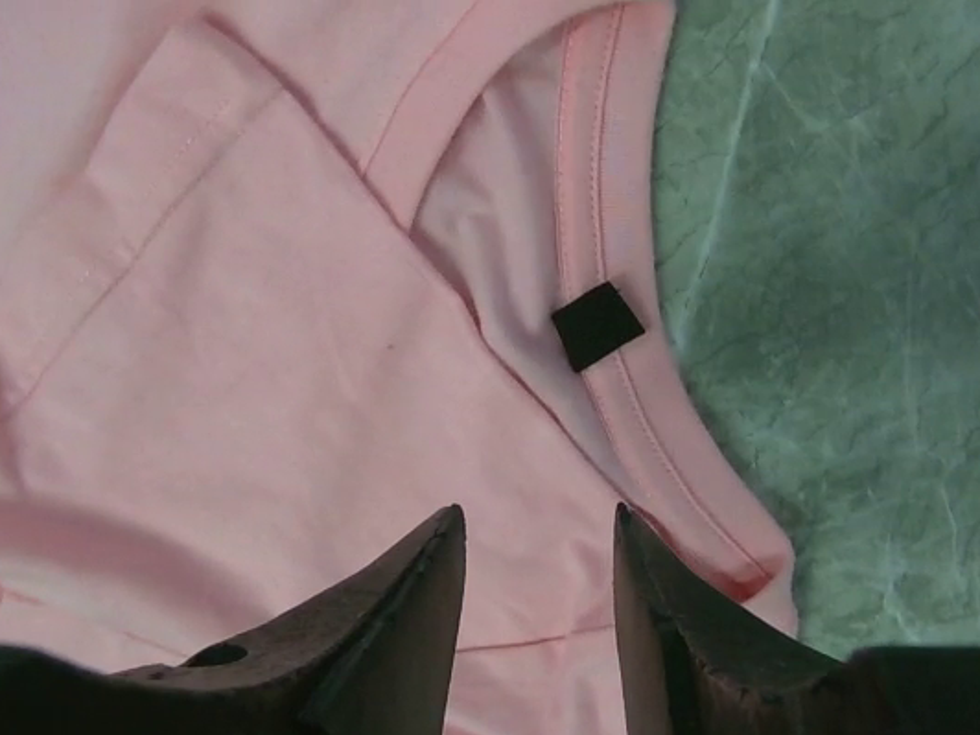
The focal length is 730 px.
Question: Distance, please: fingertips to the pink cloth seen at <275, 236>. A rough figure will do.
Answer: about 4in

